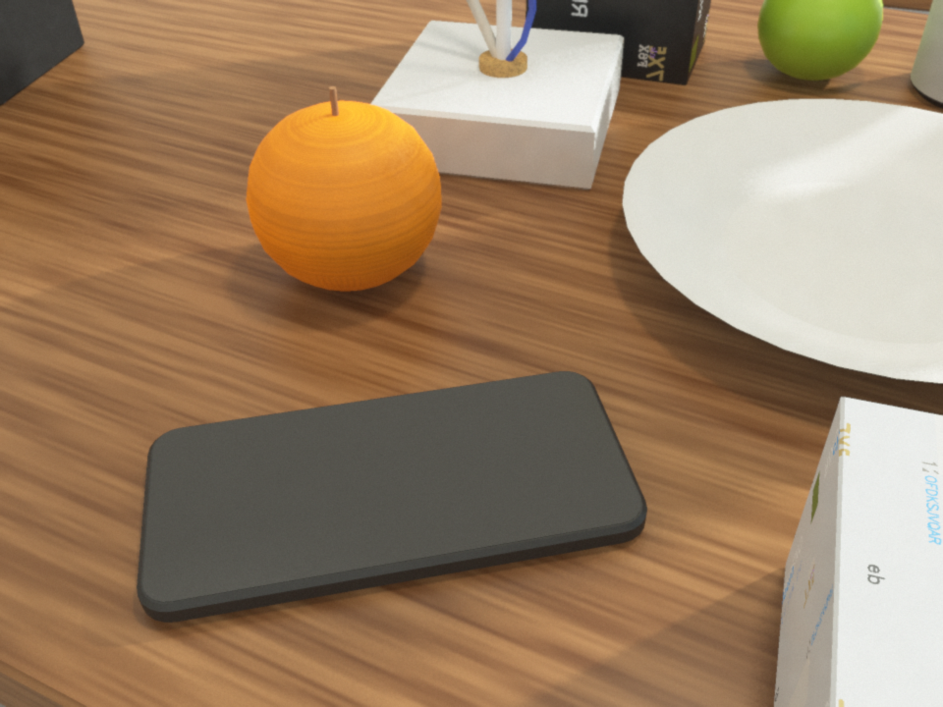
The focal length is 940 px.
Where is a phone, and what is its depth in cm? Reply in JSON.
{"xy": [380, 494], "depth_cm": 27.8}
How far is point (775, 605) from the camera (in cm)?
25.6
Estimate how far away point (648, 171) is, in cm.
39.2
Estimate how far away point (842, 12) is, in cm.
46.2
